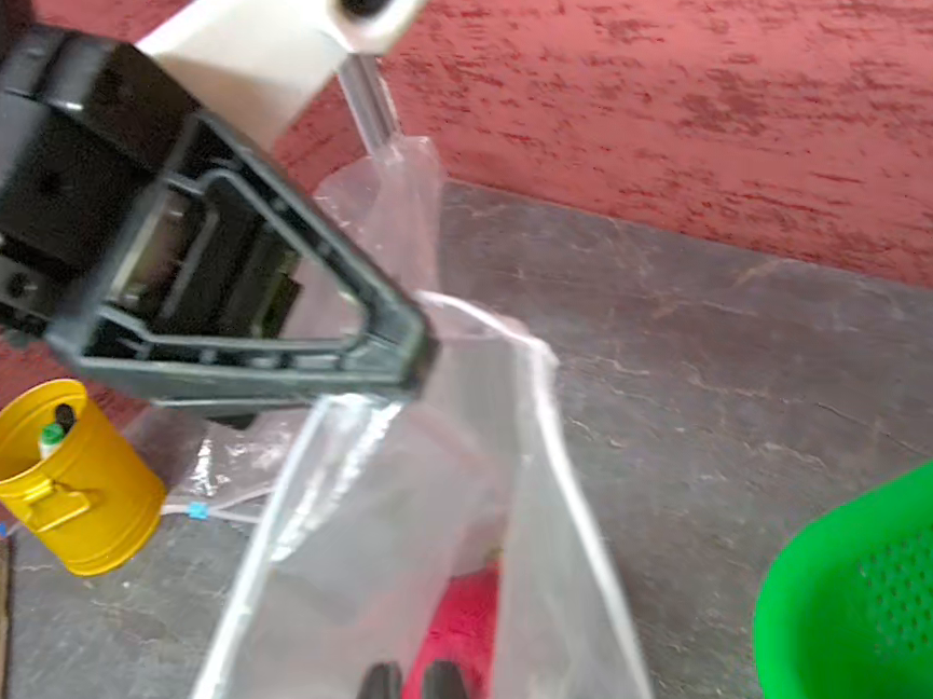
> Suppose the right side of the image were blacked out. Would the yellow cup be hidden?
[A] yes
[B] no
[B]
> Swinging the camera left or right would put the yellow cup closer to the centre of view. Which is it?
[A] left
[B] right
[A]
